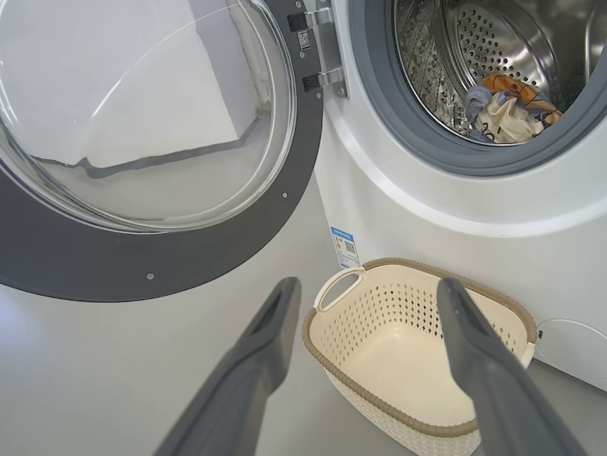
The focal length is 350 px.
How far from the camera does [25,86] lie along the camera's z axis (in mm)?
325

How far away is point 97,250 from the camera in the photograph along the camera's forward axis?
0.426 m

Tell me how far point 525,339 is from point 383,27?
1.408ft

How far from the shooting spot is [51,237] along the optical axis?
1.322ft

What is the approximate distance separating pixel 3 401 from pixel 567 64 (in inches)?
45.53

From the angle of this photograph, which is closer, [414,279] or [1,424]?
[414,279]

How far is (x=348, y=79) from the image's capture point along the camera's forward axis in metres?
0.474

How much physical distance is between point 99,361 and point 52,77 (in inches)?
22.09

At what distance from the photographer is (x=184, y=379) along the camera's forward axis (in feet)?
2.015

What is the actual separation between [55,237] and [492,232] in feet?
1.633

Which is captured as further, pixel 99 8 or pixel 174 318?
pixel 174 318

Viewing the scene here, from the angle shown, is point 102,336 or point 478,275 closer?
point 478,275

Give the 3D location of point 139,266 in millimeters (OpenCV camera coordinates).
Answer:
(-199, 48, 454)

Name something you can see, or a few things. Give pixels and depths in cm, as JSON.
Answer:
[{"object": "clothes", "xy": [506, 109], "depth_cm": 40.7}]

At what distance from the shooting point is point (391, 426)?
36.7 centimetres

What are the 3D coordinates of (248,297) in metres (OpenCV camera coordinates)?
(-0.115, 0.149, 0.760)

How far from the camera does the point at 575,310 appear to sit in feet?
1.152

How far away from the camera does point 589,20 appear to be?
46.9cm
